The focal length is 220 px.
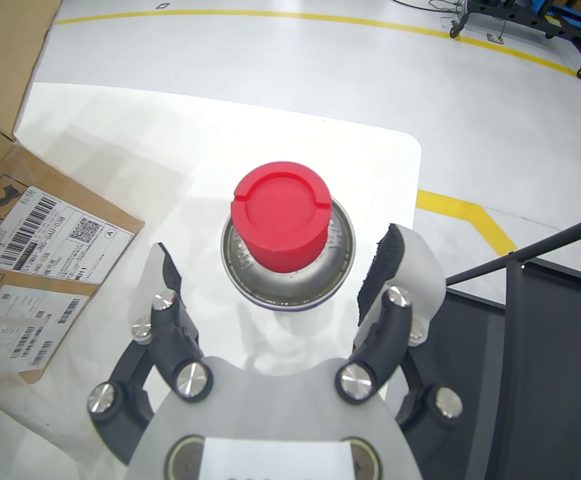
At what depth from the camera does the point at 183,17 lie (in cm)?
184.5

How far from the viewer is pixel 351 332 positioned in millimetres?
218

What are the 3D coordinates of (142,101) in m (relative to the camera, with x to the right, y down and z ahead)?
(-0.260, -0.242, 0.391)

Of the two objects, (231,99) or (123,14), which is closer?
(231,99)

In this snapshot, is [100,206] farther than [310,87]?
No

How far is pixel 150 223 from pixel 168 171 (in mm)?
85

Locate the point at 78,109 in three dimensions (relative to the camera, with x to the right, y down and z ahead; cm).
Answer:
(-39.9, -23.9, 39.9)

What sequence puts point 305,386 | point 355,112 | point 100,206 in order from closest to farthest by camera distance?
point 305,386, point 100,206, point 355,112

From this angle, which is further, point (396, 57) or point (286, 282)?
point (396, 57)

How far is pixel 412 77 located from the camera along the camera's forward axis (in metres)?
1.323

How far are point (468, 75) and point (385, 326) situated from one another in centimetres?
207.3

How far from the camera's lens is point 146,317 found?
8.0 cm

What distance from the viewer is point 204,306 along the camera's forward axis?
0.794ft

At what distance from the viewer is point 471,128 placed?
3.687ft

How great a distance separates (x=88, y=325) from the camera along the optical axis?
0.245m

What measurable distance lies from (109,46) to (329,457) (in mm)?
2819

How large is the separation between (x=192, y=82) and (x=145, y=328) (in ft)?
5.923

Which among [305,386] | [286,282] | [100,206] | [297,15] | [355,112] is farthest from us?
[297,15]

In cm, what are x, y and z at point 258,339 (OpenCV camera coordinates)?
(-2.4, 11.4, 22.4)

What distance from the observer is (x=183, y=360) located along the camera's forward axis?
6.5 centimetres

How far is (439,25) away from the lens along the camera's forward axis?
158.7cm

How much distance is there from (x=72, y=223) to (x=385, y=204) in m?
0.338

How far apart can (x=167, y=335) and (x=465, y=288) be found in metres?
1.041
